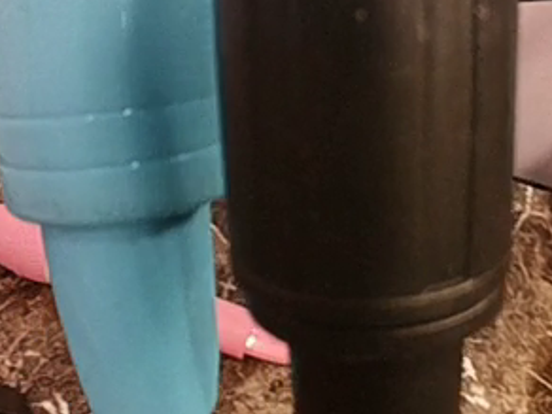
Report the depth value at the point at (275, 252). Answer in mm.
I'd say 50 mm.
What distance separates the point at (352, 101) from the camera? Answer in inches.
Maybe 1.7 in.
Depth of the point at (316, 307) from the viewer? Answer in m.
It's roughly 0.050 m from the lens.
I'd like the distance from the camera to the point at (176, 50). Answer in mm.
It's about 72 mm away.
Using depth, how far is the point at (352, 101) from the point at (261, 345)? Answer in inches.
I get 14.3 in.
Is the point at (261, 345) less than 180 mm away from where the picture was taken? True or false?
false
